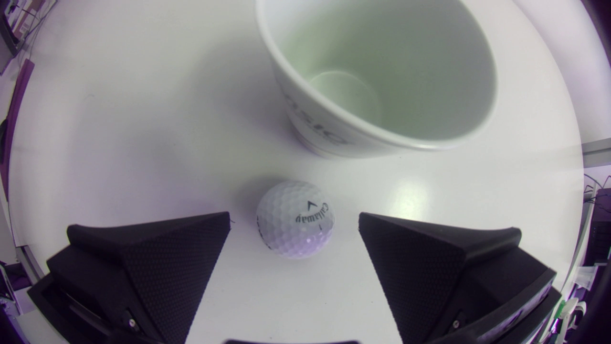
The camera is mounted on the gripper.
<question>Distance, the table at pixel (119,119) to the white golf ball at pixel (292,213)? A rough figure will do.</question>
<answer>172 mm</answer>
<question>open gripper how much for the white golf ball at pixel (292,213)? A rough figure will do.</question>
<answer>37 mm</answer>
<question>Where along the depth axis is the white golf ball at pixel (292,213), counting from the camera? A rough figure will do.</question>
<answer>97 mm</answer>
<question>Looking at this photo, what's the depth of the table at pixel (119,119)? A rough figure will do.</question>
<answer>142 mm</answer>
